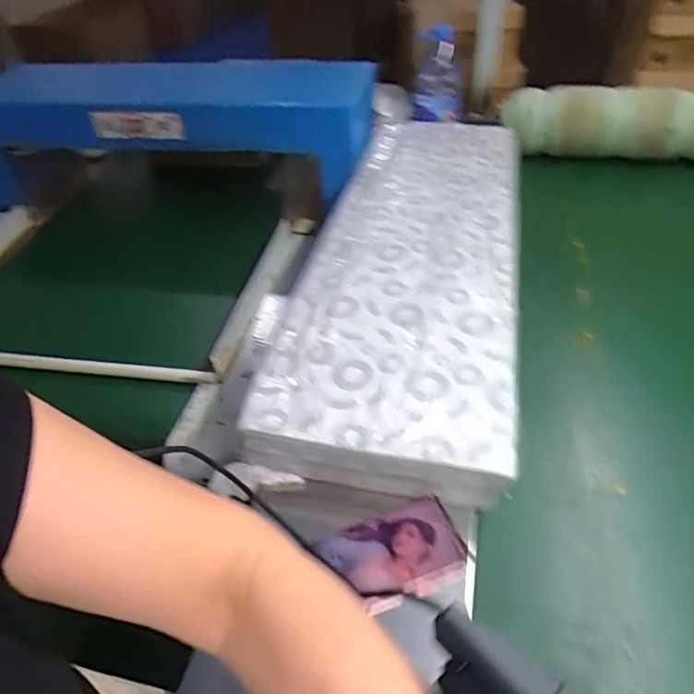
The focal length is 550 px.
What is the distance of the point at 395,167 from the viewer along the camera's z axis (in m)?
1.063

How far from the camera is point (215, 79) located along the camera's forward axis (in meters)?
1.175

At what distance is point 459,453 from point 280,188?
2.753ft

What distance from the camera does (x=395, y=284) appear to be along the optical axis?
0.775 meters

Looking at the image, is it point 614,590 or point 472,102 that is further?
point 472,102

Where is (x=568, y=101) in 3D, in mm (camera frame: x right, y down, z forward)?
(468, -521, 1165)

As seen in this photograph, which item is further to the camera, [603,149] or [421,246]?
[603,149]

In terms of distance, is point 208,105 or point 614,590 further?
point 208,105

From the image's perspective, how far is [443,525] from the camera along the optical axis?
1.831ft

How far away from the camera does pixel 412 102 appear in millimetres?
1349

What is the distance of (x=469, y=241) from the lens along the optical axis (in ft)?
2.820

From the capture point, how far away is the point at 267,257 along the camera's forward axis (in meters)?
1.169

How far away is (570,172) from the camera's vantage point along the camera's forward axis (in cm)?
135.1

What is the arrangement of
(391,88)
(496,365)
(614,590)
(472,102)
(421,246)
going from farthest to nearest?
(391,88), (472,102), (421,246), (496,365), (614,590)

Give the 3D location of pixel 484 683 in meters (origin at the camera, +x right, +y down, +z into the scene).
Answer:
(0.063, 0.153, 0.250)

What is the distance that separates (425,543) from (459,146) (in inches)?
33.61

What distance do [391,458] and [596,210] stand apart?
108.4 cm

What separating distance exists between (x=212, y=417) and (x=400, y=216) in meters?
0.446

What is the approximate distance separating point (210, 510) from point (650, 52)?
1498 mm

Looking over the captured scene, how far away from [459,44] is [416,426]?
1323 millimetres

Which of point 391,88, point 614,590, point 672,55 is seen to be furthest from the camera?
point 391,88

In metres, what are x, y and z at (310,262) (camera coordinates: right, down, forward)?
(-0.055, -0.127, 0.829)

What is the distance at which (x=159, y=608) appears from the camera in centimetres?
27.8
